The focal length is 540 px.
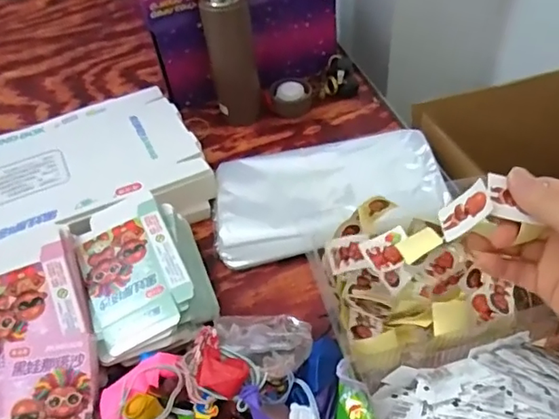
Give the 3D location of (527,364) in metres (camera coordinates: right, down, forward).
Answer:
(0.194, 0.121, 0.413)

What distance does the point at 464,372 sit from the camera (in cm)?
41.5

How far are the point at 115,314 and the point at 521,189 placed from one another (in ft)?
1.11

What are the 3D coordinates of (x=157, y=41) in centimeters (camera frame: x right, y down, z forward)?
(-15.2, -20.9, 67.2)

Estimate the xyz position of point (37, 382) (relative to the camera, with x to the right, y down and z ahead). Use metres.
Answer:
(-0.188, 0.135, 0.426)

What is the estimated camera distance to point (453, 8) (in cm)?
99.9

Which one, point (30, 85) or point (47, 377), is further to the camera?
point (30, 85)

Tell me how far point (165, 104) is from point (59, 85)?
0.843 feet

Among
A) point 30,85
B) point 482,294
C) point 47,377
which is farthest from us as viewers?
point 30,85

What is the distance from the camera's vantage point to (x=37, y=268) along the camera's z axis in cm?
47.1

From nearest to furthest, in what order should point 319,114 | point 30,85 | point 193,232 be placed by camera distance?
point 193,232 → point 319,114 → point 30,85

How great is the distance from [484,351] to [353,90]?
0.43 meters

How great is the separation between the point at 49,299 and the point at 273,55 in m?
0.45

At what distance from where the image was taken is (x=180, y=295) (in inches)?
18.38

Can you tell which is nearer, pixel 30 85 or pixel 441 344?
pixel 441 344

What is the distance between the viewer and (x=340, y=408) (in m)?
0.42

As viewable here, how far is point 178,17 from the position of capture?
26.08 inches

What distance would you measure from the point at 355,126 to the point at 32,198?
1.290 ft

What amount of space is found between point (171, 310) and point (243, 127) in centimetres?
32.4

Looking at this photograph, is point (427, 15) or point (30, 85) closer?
point (30, 85)

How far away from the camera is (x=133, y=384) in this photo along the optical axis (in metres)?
0.41

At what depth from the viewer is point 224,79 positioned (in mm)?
685

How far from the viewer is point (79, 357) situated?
0.43 meters
